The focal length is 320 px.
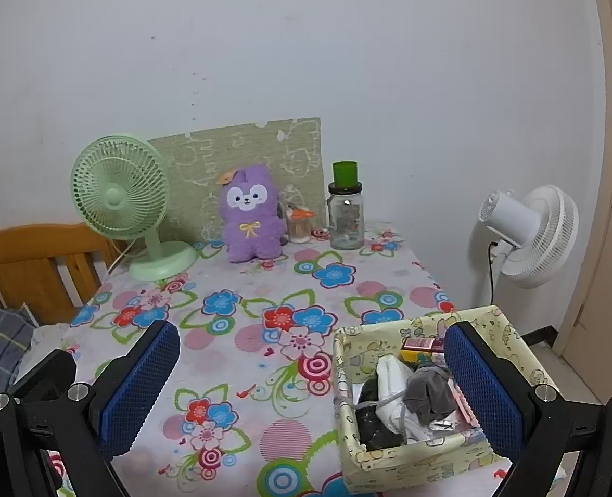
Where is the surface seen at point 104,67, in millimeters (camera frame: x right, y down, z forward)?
(-520, -453, 602)

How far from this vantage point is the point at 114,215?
54.3 cm

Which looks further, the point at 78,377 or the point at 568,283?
the point at 568,283

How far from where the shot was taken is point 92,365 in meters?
0.41

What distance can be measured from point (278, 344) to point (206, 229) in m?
0.47

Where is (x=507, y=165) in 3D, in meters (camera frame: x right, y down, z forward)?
(0.604, -0.241, 0.803)

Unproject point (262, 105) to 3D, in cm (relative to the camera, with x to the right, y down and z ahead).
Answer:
(-10.4, -33.6, 70.0)

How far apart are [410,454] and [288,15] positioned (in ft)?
2.68

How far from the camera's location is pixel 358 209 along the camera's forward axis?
68.0 centimetres

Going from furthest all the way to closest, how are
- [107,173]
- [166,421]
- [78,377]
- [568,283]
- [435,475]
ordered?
1. [568,283]
2. [107,173]
3. [78,377]
4. [166,421]
5. [435,475]

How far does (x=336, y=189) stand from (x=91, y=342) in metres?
0.57

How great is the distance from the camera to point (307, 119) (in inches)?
28.48

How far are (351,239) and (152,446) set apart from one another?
557 millimetres

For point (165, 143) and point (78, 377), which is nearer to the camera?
point (78, 377)

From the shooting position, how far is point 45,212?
0.74m

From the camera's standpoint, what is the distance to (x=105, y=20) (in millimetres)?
543

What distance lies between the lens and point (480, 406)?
7.9 cm

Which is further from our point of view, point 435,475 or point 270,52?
point 270,52

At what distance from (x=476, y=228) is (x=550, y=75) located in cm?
57.8

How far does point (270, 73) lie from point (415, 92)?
36.4 centimetres

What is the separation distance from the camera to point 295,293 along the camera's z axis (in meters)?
0.58

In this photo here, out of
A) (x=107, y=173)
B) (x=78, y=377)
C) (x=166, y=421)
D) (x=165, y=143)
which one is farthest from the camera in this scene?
(x=165, y=143)

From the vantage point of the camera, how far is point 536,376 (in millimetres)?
232
